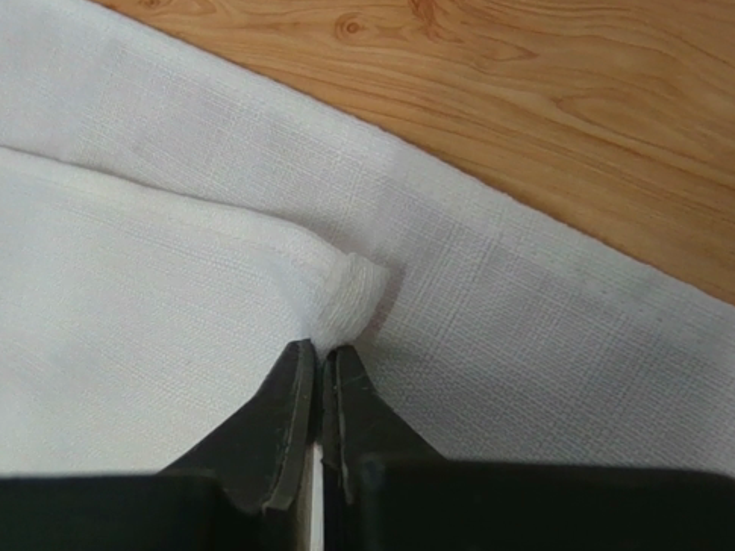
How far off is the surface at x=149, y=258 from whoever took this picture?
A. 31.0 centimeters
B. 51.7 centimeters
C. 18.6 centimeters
C. 18.6 centimeters
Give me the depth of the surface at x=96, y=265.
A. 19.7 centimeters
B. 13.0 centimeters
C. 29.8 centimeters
A. 19.7 centimeters
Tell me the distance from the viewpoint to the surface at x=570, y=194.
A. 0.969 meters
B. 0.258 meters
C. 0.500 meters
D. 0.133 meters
D. 0.133 meters
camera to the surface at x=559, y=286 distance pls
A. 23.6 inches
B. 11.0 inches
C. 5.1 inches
C. 5.1 inches
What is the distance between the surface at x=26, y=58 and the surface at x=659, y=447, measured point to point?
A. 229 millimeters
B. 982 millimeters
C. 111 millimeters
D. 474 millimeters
A. 229 millimeters
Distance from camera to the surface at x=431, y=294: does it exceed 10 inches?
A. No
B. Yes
A. No
